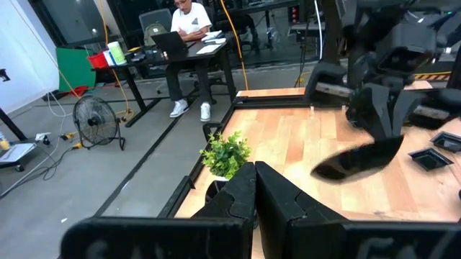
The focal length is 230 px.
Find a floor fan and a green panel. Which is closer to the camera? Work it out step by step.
Floor fan: at (90, 116), depth ≈ 230.8 cm
Green panel: at (75, 68), depth ≈ 353.1 cm
Compare the depths: 230.8 < 353.1
Closer to the camera: floor fan
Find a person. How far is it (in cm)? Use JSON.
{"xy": [189, 29], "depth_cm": 236.1}
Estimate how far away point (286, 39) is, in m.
3.613
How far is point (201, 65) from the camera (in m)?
2.234
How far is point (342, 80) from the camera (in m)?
0.316
